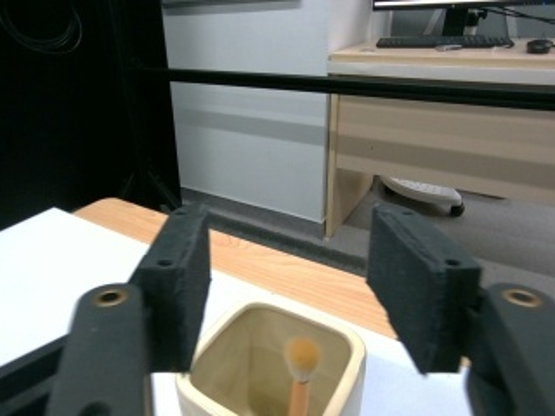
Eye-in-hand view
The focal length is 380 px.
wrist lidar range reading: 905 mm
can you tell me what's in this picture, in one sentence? a robot gripper's two dark fingers are over a table with a cream square cup holding a small brush, and there's a desk with a keyboard in the background.
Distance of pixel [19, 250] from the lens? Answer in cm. The depth is 47.1 cm.
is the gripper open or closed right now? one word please open
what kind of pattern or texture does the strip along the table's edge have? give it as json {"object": "table edge", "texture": "wood grain"}
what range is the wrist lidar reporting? the wrist lidar is reporting 905 mm.
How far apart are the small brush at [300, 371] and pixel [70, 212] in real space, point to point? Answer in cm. Approximately 156.3 cm.
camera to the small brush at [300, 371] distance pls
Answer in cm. I'd estimate 12.4 cm.
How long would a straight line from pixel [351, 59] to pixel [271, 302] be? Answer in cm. 115.7 cm
